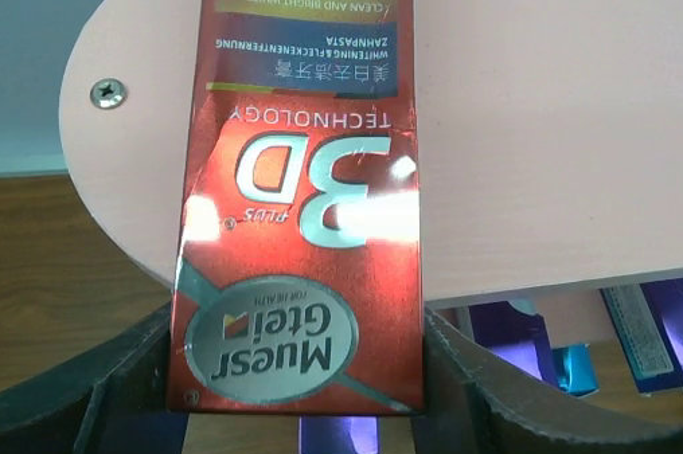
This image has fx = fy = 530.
<question>If I pad the canvas so the purple carton @ (675,332) ends up centred, which side needs the extra padding, right or left?
[A] right [B] left</question>
<answer>[A]</answer>
<question>Panning which way, left or right, would be sensible if you want the purple carton @ (675,332) centred in the shot?
[A] left [B] right</question>
<answer>[B]</answer>
